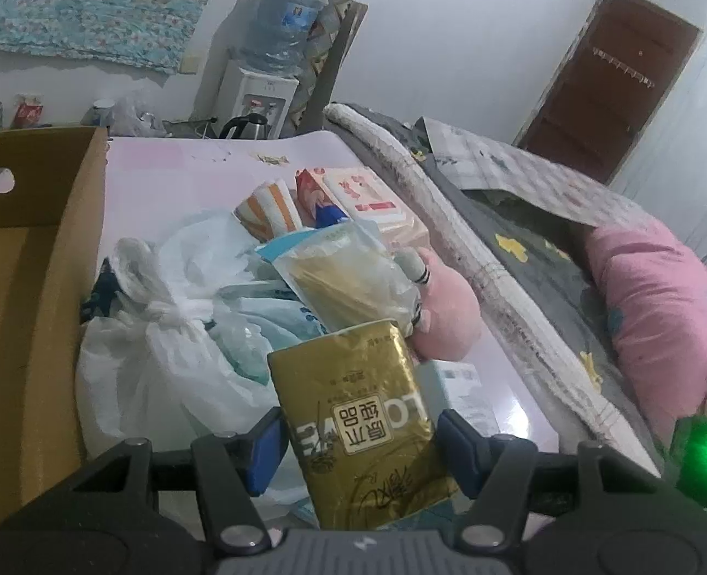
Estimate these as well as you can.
Quick one: the tied white plastic bag at (x=163, y=354) or the pink pillow at (x=655, y=299), which is farther out from the camera?
=> the pink pillow
Need to know how much deeper the rolled grey blanket at (x=474, y=244) is than the gold tissue pack at (x=360, y=419). Write numbers in words.
=> forty-four centimetres
Along the viewing direction, how far away is the spot at (x=672, y=199)? Write numbers in words.
=> one hundred eighty-five centimetres
Is the spot at (x=37, y=370) nearer the camera than the red-and-white wipes pack at (x=370, y=201) is?
=> yes
Any idea how far the red-and-white wipes pack at (x=370, y=201) is from the rolled grey blanket at (x=474, y=244)? Write numbers in words.
=> sixteen centimetres
